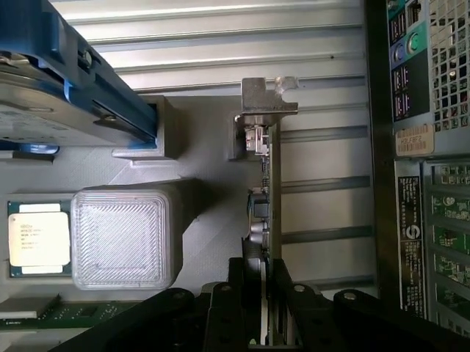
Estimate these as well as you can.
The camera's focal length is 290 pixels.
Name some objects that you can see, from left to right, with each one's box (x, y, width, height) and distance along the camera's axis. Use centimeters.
blue hard drive caddy: [0, 0, 157, 153], 8.9 cm
CPU processor: [8, 201, 63, 77], 20.0 cm
clear plastic box: [71, 180, 127, 110], 7.6 cm

